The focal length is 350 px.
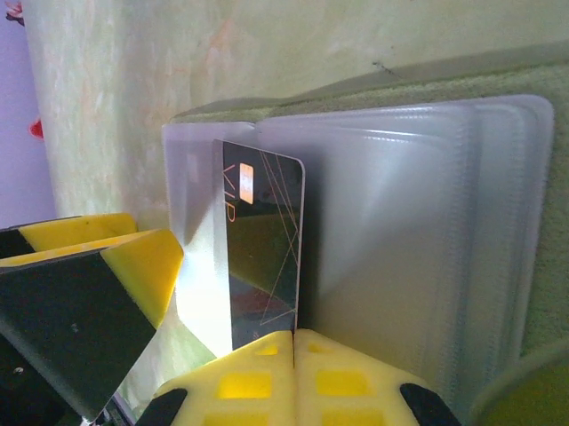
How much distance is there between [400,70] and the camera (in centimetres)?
7.8

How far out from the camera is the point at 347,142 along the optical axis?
88 millimetres

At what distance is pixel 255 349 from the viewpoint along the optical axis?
80 mm

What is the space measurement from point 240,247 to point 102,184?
0.693 ft

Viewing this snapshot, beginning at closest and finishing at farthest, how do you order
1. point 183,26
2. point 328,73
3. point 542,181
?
point 542,181 < point 328,73 < point 183,26

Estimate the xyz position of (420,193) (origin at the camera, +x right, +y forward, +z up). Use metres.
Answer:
(0.029, 0.076, 0.004)

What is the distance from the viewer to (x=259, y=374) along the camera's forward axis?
2.80 inches

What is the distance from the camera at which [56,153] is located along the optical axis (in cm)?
41.7

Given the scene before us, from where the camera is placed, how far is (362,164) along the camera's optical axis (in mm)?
86

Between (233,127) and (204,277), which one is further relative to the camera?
(204,277)

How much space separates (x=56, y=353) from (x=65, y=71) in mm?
314

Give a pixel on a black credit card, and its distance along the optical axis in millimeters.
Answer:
(262, 240), 110 millimeters

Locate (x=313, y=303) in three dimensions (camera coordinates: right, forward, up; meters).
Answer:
(0.008, 0.106, -0.027)

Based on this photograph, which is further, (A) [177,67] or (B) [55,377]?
(A) [177,67]

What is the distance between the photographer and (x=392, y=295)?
85 mm

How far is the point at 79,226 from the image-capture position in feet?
0.700

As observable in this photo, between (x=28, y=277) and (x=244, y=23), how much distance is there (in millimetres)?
105

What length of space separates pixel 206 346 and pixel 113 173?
6.10 inches

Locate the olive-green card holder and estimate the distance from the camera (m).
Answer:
(499,82), 0.064 m
